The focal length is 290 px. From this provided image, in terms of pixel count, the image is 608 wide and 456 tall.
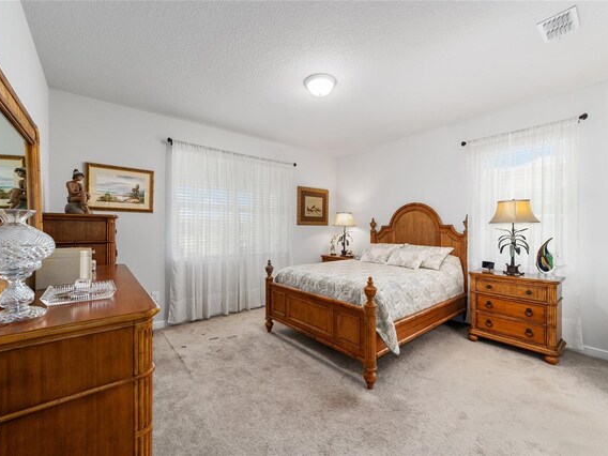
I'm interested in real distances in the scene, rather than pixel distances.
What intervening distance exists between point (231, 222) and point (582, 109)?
165 inches

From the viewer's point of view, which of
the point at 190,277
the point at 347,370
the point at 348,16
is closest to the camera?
the point at 348,16

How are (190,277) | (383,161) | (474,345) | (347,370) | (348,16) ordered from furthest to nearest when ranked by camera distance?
(383,161)
(190,277)
(474,345)
(347,370)
(348,16)

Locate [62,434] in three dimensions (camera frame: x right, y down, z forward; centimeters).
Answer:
(-74, 63, 89)

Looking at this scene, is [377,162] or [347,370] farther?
[377,162]

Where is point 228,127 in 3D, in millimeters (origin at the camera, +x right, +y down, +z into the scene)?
(-1051, -1400, 4026)

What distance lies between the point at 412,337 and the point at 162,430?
2099mm

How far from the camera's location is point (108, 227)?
8.03ft

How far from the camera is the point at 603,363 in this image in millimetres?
2522

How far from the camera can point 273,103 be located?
319 centimetres

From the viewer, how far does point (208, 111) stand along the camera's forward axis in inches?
137

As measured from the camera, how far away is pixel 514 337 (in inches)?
109

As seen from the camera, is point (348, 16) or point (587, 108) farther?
point (587, 108)

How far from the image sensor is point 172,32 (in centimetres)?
208

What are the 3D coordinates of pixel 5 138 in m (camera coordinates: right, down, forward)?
(-1.36, -0.41, 1.34)

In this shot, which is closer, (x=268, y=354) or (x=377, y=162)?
(x=268, y=354)

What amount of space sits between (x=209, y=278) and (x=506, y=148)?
401 centimetres

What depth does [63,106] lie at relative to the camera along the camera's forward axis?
9.95 feet

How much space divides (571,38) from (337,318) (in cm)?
278

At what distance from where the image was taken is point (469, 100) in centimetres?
302

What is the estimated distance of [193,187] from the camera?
3819mm

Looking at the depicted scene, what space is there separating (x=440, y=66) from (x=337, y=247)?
347 centimetres

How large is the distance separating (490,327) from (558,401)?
999 millimetres
